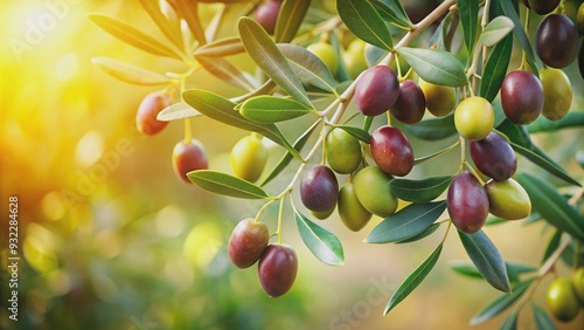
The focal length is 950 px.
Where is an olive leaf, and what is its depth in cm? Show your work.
Location: (271, 59)
Endpoints: (240, 19), (310, 107)
Size in the image = sqrt((310 - 240)^2 + (107 - 19)^2) = 112 px
Physical size: about 4.3 cm
Depth = focal length * physical size / size in the image = 950 * 4.3 / 112 = 36.5 cm
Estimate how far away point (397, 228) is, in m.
0.369
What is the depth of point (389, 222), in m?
0.371
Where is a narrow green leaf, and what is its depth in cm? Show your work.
Location: (132, 35)
Endpoints: (88, 14), (180, 59)
Size in the image = sqrt((180 - 88)^2 + (59 - 14)^2) = 102 px
Physical size: about 4.8 cm
Depth = focal length * physical size / size in the image = 950 * 4.8 / 102 = 44.7 cm
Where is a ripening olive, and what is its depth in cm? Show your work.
Location: (467, 203)
Endpoints: (463, 172), (471, 233)
Size in the image = sqrt((471 - 463)^2 + (233 - 172)^2) = 62 px
Physical size: about 2.2 cm
Depth = focal length * physical size / size in the image = 950 * 2.2 / 62 = 33.7 cm
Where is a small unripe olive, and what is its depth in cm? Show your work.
Location: (249, 158)
Endpoints: (245, 179), (252, 135)
Size in the image = sqrt((252 - 245)^2 + (179 - 135)^2) = 45 px
Physical size: about 2.0 cm
Depth = focal length * physical size / size in the image = 950 * 2.0 / 45 = 42.2 cm
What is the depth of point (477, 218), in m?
0.343
